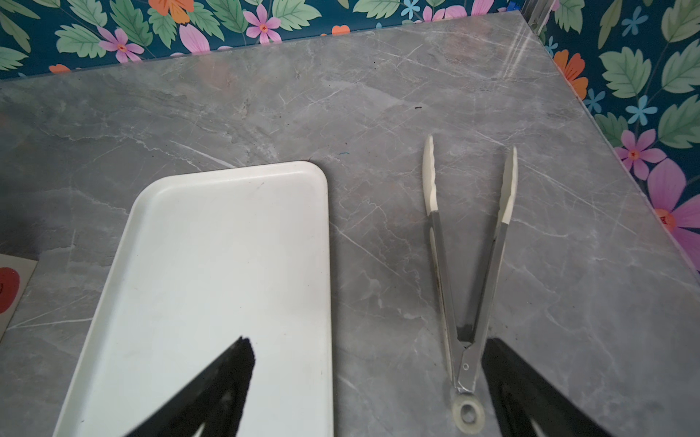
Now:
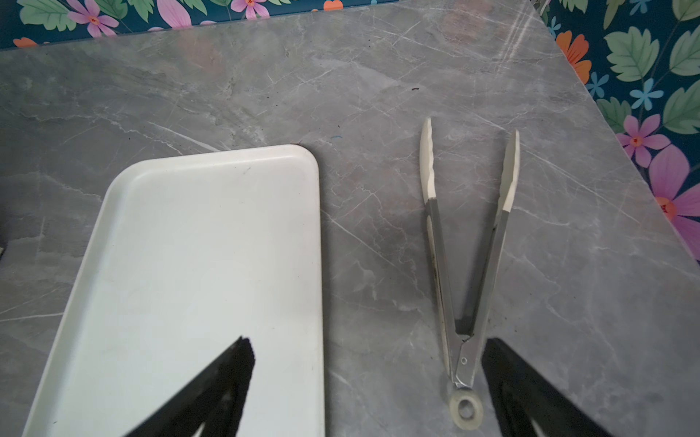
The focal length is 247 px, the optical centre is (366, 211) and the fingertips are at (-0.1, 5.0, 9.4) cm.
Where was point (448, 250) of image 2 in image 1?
[450, 261]
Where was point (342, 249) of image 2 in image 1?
[349, 259]
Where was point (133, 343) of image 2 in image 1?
[155, 347]
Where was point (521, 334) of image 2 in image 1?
[521, 341]
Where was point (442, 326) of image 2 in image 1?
[445, 334]
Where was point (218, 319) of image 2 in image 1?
[231, 324]
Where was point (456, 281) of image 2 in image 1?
[457, 290]
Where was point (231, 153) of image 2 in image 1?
[246, 170]
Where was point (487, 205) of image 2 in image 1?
[487, 217]
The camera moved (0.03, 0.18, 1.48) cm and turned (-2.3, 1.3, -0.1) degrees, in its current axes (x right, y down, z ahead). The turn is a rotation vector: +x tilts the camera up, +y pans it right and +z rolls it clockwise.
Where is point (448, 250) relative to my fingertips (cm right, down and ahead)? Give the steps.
In image 1: (450, 261)
Lens distortion: small
With the camera's turn undone = (450, 261) rotated by (2.3, -1.3, 0.1) degrees = (443, 251)
Shift in x = 443 − 448 = -5 px, too small to triangulate
Depth by eye ≈ 23.3 cm
Right of the camera ≈ 7.8 cm
Down from the camera ≈ 3.5 cm
From the fingertips = (right, down, depth) − fingertips = (7.8, 3.5, 23.3) − (-0.1, 5.0, 9.4) = (7.9, -1.5, 13.9) cm
Between the fingers? no
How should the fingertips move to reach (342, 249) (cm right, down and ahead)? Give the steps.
In image 1: (349, 259)
Lens distortion: small
With the camera's turn undone = (349, 259) rotated by (2.3, -1.3, 0.1) degrees = (343, 249)
Shift in x = 343 − 342 = 1 px, too small to triangulate
Depth by eye ≈ 23.6 cm
Right of the camera ≈ -2.3 cm
Down from the camera ≈ 3.4 cm
From the fingertips = (right, down, depth) − fingertips = (-2.3, 3.4, 23.6) − (-0.1, 5.0, 9.4) = (-2.2, -1.6, 14.2) cm
Between the fingers? no
